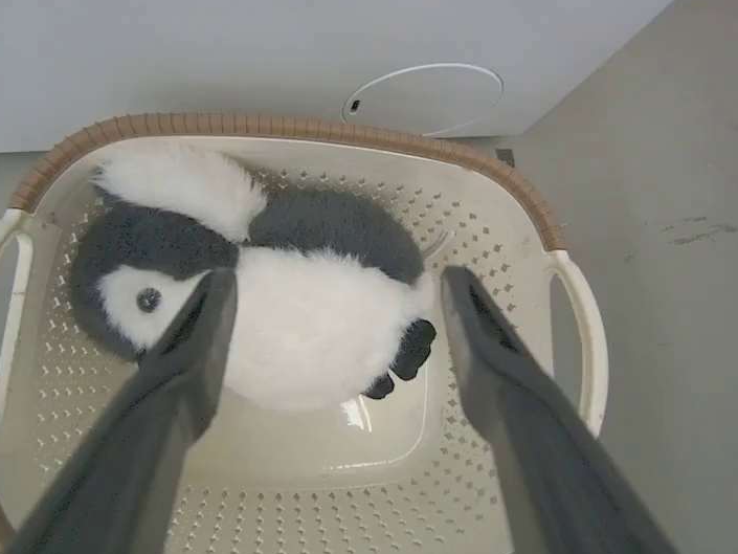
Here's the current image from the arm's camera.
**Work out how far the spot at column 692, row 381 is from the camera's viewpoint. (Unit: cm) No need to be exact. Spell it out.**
Forty-six centimetres.

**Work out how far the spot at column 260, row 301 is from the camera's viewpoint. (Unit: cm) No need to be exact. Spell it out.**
Twenty-eight centimetres.

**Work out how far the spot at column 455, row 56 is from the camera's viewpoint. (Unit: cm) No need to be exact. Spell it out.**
Thirty centimetres.

